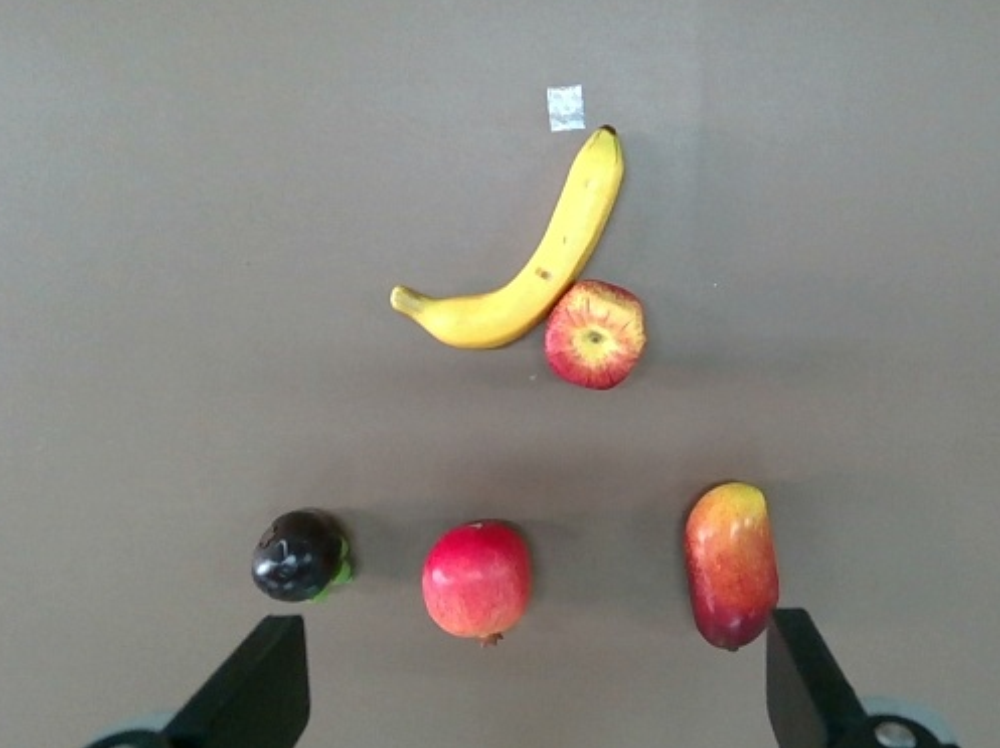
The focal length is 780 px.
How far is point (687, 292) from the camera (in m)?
0.553
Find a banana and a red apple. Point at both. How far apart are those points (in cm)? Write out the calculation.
Banana: at (485, 320), depth ≈ 52.6 cm
Red apple: at (596, 336), depth ≈ 49.8 cm
Gap across the image ≈ 7.5 cm
Depth gap = 52.6 - 49.8 = 2.8 cm
Total distance = √(gap across the image² + depth gap²) = √(7.5² + 2.8²) = 8.0 cm
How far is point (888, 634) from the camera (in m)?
0.593
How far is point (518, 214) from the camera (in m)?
0.545
